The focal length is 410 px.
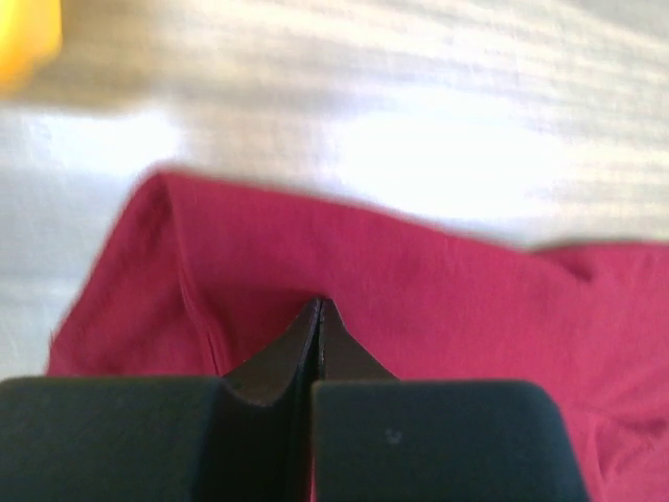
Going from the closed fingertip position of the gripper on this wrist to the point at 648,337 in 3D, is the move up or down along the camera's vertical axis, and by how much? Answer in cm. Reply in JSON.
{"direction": "down", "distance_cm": 2.2}

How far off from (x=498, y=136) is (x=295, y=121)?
3.04 inches

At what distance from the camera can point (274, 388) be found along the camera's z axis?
0.071 metres

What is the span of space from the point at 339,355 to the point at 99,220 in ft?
0.299

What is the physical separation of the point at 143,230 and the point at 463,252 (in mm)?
118

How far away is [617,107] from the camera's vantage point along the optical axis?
164 mm

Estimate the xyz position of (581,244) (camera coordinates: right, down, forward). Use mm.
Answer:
(108, -5, 179)

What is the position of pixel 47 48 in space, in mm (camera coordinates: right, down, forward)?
(-80, -57, 112)

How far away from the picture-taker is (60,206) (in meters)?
0.125

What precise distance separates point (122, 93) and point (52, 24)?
0.022 m

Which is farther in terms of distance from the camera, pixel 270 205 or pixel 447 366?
pixel 447 366

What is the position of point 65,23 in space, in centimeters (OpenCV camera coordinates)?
(-7.6, -6.5, 11.3)

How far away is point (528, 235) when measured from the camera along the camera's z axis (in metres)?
0.170

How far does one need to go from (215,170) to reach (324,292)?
2.25 inches

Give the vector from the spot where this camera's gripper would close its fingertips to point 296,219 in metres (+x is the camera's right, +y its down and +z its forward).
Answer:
(-0.008, -0.032, -0.006)

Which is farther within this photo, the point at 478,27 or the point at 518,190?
the point at 518,190

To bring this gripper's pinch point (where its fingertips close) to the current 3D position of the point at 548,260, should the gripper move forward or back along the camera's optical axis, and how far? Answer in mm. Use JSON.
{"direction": "forward", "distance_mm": 26}

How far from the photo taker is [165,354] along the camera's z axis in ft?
0.472

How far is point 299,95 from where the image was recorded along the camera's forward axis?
0.437ft

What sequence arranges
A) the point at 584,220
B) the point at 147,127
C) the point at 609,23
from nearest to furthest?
1. the point at 147,127
2. the point at 609,23
3. the point at 584,220

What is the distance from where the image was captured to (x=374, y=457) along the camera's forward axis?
1.15 inches

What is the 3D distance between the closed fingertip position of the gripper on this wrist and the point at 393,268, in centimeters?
3.2

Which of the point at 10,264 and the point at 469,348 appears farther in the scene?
the point at 469,348

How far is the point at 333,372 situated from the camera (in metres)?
0.081

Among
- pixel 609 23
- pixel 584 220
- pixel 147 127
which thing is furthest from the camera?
pixel 584 220

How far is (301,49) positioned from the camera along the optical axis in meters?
0.130

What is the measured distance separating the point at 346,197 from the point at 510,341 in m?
0.099
